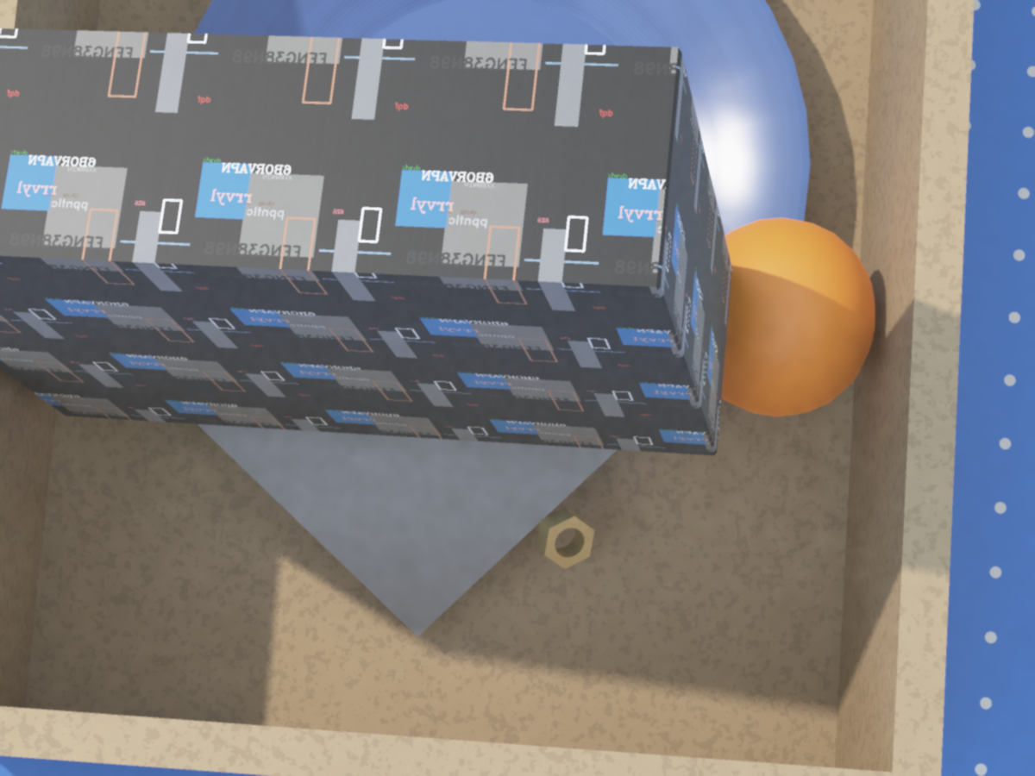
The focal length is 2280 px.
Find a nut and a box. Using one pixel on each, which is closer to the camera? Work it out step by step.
Nut: at (574, 547), depth ≈ 75.2 cm
Box: at (362, 237), depth ≈ 55.5 cm
Depths: 55.5 < 75.2
Closer: box
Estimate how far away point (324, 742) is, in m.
0.649
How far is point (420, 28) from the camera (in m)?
0.801
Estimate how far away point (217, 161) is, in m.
0.567
